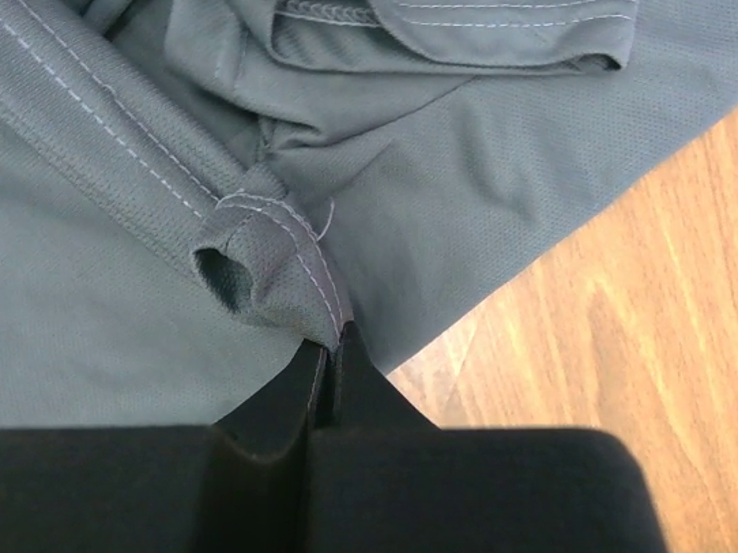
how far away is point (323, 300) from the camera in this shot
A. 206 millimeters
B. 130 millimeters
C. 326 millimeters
B
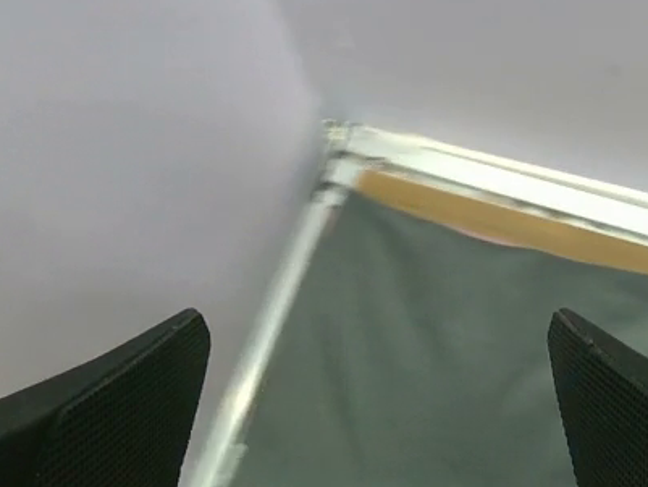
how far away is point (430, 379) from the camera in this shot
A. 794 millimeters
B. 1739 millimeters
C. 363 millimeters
C
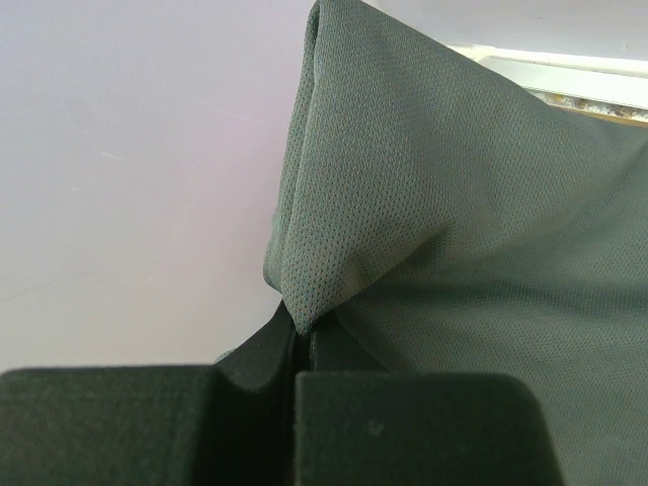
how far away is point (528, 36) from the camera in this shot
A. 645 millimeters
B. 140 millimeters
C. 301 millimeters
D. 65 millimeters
C
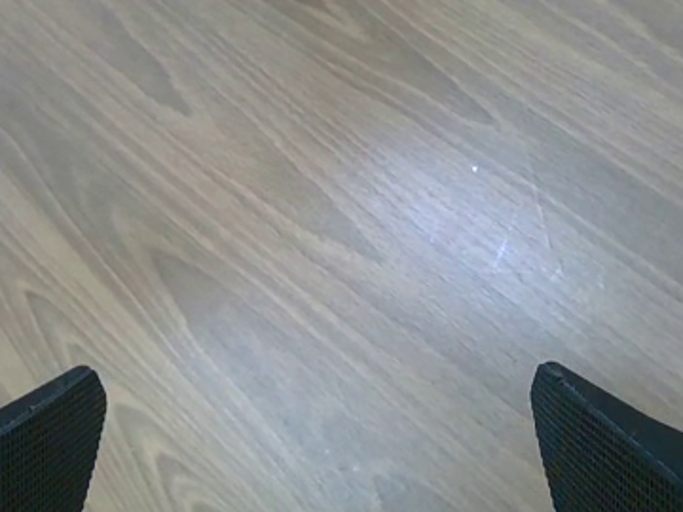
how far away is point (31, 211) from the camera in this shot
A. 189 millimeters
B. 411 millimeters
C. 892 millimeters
B
